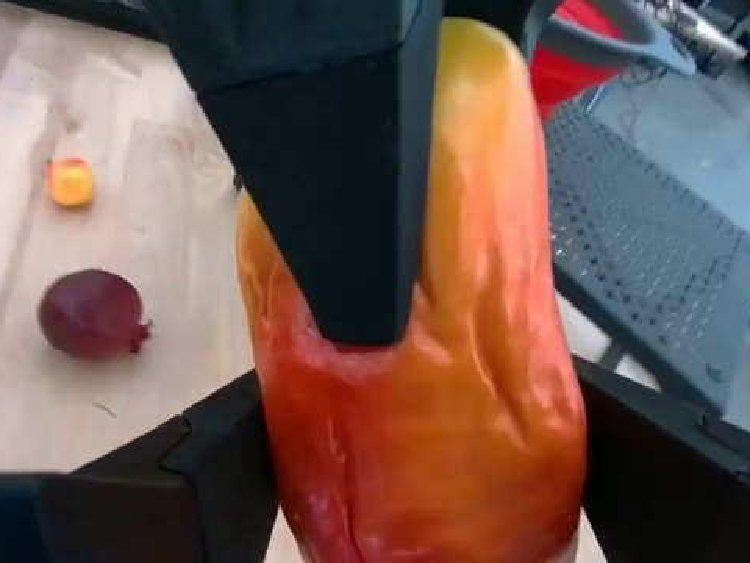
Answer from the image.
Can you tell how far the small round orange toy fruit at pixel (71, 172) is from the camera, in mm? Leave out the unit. 321
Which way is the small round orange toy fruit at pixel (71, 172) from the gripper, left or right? left
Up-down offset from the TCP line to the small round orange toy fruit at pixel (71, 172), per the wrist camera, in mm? up: 10
